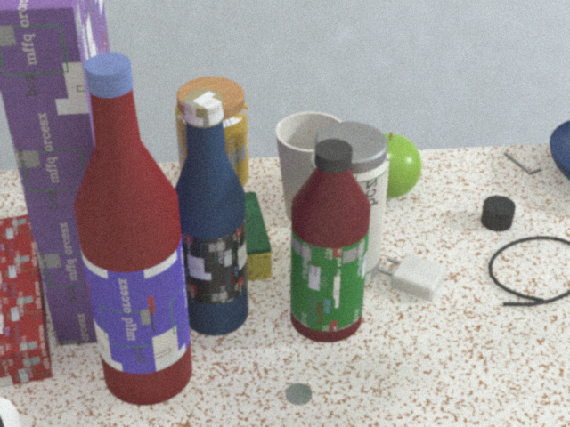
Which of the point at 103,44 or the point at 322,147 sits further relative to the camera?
the point at 103,44

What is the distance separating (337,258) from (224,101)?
249 millimetres

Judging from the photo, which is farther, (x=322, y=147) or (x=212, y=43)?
(x=212, y=43)

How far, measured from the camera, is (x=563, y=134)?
1.025 metres

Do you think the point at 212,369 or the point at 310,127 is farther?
the point at 310,127

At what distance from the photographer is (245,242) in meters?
0.777

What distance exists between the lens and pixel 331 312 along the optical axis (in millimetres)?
785

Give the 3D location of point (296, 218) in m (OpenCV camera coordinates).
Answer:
(0.009, 0.004, 0.742)

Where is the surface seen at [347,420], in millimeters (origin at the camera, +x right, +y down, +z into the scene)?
(52, 170, 741)

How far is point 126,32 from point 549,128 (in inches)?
26.25

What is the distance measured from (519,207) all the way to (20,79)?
55.2cm

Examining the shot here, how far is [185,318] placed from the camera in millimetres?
731

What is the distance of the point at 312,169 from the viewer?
2.639ft

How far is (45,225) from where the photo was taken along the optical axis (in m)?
0.718

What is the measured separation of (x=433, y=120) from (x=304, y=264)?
0.688m

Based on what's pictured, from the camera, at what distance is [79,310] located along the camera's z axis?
30.70 inches

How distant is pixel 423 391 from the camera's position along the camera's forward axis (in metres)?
0.765

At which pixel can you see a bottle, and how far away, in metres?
(329, 247), 0.738 metres
